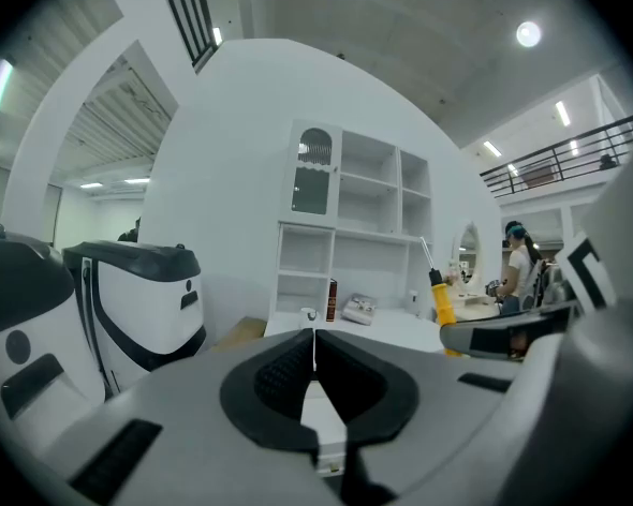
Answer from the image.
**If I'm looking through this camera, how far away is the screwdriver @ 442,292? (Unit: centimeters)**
It's roughly 15.6 centimeters from the lens.

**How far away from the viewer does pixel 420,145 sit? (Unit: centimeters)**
126.4 centimeters.

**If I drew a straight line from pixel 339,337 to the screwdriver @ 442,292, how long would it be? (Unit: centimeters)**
Best guess: 14.3 centimeters.

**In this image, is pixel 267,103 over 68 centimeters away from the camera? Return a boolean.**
True

